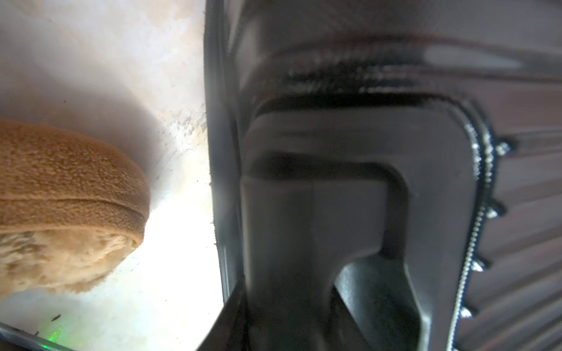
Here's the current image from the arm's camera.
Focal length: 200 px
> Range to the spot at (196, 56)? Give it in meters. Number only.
0.193
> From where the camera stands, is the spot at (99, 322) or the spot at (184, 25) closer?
spot at (184, 25)
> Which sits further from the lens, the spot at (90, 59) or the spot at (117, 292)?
spot at (117, 292)
